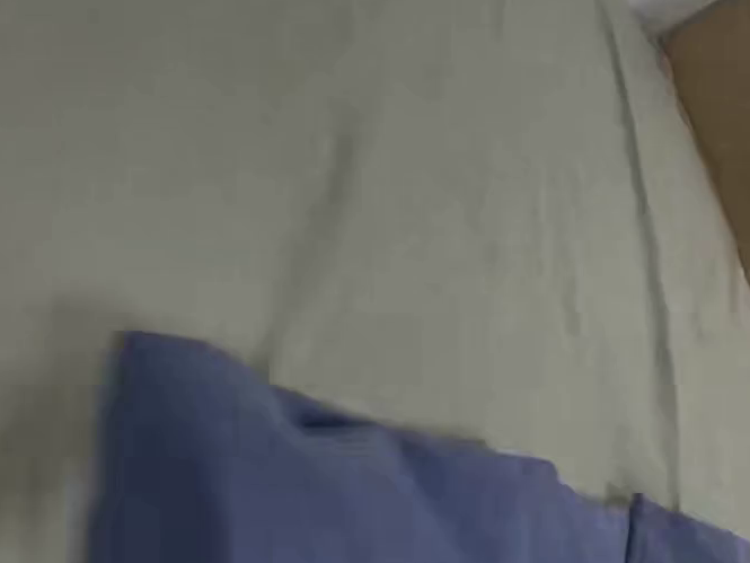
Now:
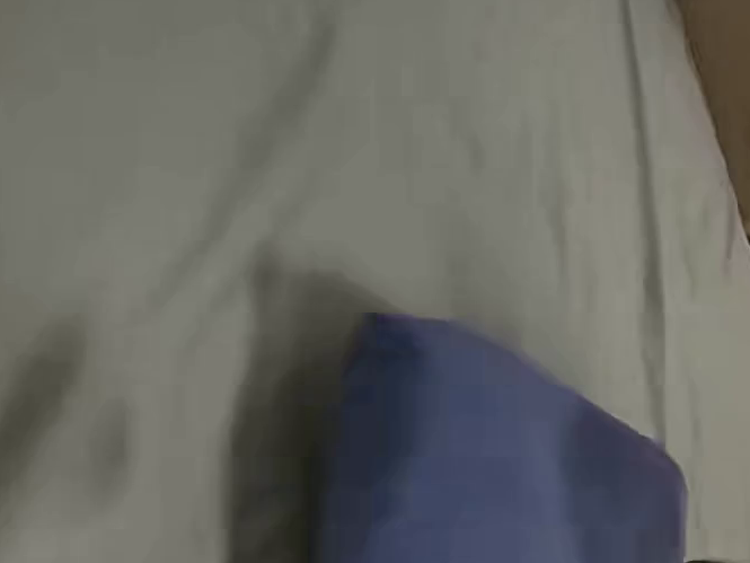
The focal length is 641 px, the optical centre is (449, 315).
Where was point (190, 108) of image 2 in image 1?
[240, 234]
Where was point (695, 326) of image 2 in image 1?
[706, 383]
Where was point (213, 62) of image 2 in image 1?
[256, 186]
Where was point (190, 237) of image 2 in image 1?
[251, 356]
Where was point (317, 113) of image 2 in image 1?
[351, 225]
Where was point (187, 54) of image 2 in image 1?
[232, 181]
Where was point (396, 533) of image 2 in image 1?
out of view
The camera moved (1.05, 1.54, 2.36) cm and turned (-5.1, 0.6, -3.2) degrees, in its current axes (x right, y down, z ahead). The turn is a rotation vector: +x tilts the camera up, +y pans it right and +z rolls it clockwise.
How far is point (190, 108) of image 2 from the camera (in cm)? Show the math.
In image 1: (240, 234)
Lens distortion: too large to triangulate
Estimated depth ≈ 19.7 cm
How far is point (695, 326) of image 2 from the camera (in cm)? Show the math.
In image 1: (706, 383)
Lens distortion: too large to triangulate
Estimated depth ≈ 53.8 cm
